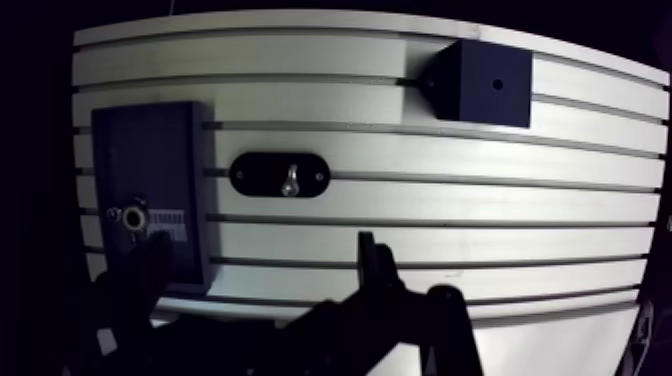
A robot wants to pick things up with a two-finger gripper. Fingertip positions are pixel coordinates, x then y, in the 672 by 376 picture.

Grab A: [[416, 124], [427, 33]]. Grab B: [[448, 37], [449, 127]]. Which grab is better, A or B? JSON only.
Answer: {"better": "B", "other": "misses"}

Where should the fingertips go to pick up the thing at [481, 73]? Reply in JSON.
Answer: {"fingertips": [[454, 37], [458, 128]]}

